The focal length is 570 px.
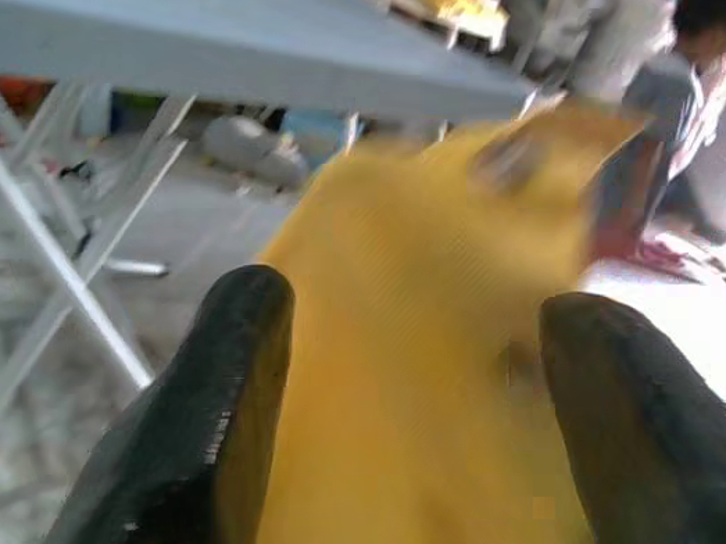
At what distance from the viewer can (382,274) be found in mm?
120

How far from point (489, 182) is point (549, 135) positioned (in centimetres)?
2.5

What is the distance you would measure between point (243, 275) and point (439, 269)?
4.1 cm

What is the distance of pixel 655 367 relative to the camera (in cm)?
6.9

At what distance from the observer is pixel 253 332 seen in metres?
0.075

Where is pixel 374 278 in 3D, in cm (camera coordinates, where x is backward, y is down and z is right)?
(-12.0, 0.1, 0.2)

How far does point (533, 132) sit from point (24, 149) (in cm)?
88.7

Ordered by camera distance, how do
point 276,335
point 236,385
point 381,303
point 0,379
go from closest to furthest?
point 236,385, point 276,335, point 381,303, point 0,379

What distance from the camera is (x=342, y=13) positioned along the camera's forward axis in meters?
0.674

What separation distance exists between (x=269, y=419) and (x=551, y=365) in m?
0.046

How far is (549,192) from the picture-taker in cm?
12.6

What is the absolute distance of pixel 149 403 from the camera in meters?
0.062

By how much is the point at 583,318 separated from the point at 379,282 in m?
0.046

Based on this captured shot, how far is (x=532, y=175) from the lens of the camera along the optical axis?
128 mm

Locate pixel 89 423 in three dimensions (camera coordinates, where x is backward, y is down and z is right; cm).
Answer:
(-92.1, 24.7, -44.4)

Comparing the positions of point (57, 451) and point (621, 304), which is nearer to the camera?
point (621, 304)

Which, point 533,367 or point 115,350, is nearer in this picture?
point 533,367

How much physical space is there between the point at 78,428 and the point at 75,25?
0.757 meters

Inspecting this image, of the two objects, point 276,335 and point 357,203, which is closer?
point 276,335

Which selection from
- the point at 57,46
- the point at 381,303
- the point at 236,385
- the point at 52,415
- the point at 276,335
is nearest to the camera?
the point at 236,385

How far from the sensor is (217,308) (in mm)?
82

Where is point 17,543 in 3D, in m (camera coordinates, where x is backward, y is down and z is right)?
(-0.768, 0.366, -0.466)

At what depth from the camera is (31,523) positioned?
0.788 meters
